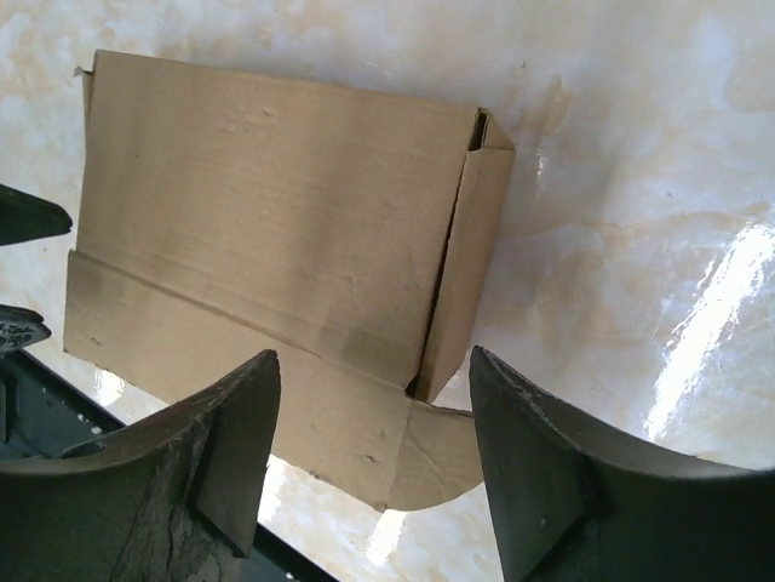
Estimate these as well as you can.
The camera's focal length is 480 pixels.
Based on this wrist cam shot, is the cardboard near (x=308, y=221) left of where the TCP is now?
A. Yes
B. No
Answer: A. Yes
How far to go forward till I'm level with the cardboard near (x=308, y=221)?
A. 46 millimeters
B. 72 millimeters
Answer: A. 46 millimeters
